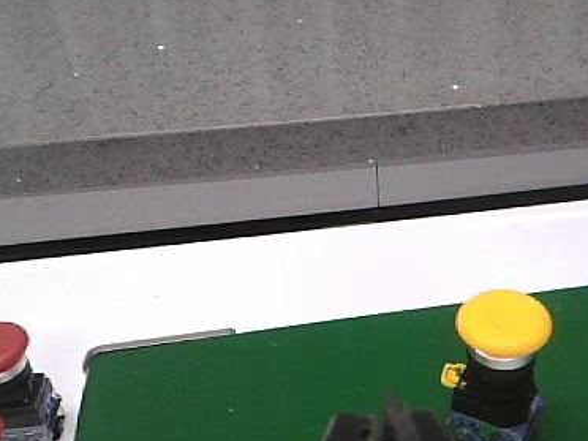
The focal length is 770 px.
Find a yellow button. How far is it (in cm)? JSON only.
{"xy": [501, 321], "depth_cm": 31.3}
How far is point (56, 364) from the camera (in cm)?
50.3
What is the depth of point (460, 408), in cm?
33.8
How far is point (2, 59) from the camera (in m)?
0.643
